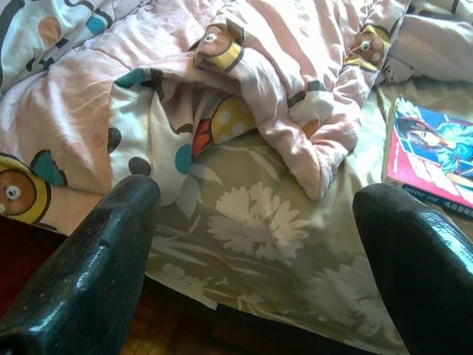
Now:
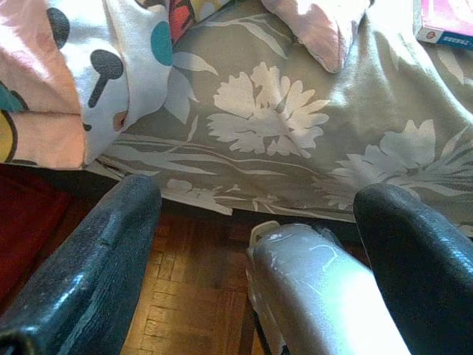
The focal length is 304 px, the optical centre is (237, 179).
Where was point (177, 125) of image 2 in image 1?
[182, 219]
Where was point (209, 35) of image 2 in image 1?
[222, 155]
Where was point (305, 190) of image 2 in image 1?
[287, 297]
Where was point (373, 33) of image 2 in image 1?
[349, 175]
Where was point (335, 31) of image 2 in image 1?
[318, 170]
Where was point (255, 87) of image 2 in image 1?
[251, 200]
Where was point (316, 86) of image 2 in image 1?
[300, 207]
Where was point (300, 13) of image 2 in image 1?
[292, 152]
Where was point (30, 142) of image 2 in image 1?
[58, 211]
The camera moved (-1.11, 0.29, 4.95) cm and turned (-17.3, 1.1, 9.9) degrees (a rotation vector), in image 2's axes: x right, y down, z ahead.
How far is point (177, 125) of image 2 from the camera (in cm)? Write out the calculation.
Match in image 1: (182, 219)
Lens distortion: small
Corrected for the turn = (182, 219) rotated by (17.3, -1.1, -9.9) degrees = (176, 136)
Parallax in y = 136 - 125 = 11 px
Pixels from centre = 136 - 179 = -43 px
Depth = (focal length * move down - pixels from centre * move ahead) / parallax = (304 * 0.29 - (-43) * 4.95) / 11 = (88.16 - (-212.85)) / 11 = 301.01 / 11 = 27.4 cm
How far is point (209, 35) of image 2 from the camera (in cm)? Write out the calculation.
Match in image 1: (222, 155)
Lens distortion: small
Corrected for the turn = (222, 155) rotated by (17.3, -1.1, -9.9) degrees = (202, 62)
Parallax in y = 62 - 35 = 27 px
Pixels from centre = 62 - 179 = -117 px
Depth = (focal length * move down - pixels from centre * move ahead) / parallax = (304 * 0.29 - (-117) * 4.95) / 27 = (88.16 - (-579.15)) / 27 = 667.31 / 27 = 24.7 cm
